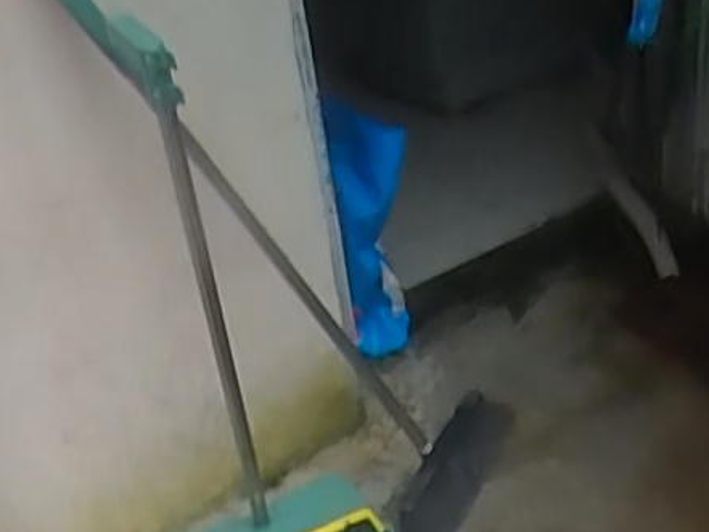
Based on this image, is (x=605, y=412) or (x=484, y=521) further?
(x=605, y=412)

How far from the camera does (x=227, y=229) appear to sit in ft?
3.551

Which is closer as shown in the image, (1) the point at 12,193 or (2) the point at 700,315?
(1) the point at 12,193

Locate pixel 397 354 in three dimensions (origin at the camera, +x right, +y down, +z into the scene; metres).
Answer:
(0.066, 0.134, 1.526)

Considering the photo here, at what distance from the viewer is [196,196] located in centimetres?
105.0

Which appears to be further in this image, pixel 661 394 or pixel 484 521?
pixel 661 394

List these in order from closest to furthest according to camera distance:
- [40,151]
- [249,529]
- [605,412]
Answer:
[40,151], [249,529], [605,412]

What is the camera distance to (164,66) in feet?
2.749

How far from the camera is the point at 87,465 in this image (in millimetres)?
1163

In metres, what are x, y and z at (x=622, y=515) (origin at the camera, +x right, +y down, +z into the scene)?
(0.360, 0.334, 1.341)

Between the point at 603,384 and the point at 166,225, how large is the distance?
0.757 meters

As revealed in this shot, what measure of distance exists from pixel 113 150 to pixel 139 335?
8.71 inches

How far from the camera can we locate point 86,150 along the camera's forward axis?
1.012 metres

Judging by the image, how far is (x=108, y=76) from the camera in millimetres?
966

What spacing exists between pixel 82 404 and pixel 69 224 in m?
0.223

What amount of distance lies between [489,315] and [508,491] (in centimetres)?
32.4

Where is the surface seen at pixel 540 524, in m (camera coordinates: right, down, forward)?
(0.246, 0.341, 1.322)

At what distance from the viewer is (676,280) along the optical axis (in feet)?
5.476

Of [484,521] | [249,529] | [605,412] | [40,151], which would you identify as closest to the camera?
[40,151]

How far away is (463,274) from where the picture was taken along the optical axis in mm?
1703

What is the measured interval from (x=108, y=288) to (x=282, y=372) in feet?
0.951

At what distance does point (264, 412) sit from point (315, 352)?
161 mm

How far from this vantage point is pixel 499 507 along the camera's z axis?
1341 millimetres
